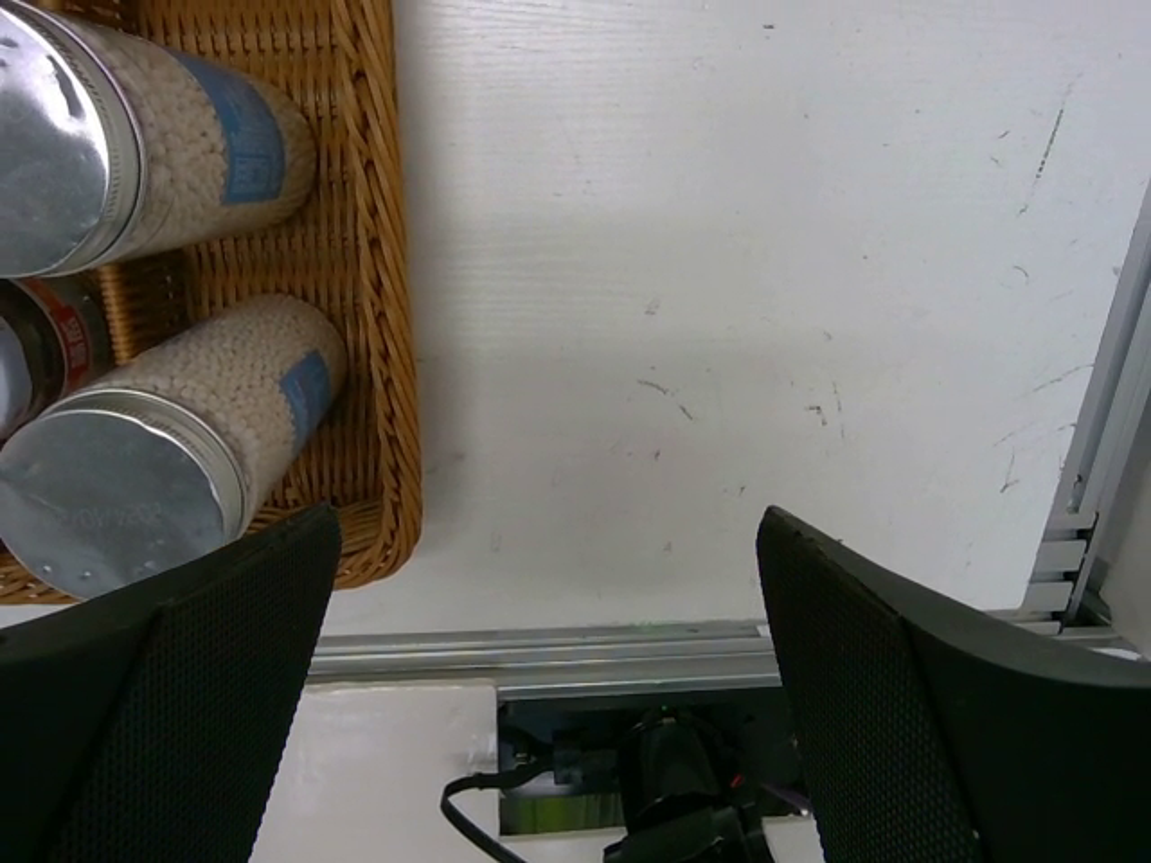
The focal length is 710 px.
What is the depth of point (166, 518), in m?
0.18
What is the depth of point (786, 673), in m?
0.13
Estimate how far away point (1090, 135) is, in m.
0.32
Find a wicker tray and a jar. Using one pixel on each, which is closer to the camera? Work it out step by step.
Wicker tray: pixel (321, 49), depth ≈ 27.6 cm
Jar: pixel (150, 148), depth ≈ 16.3 cm
Comparison: 16.3 < 27.6
Closer: jar
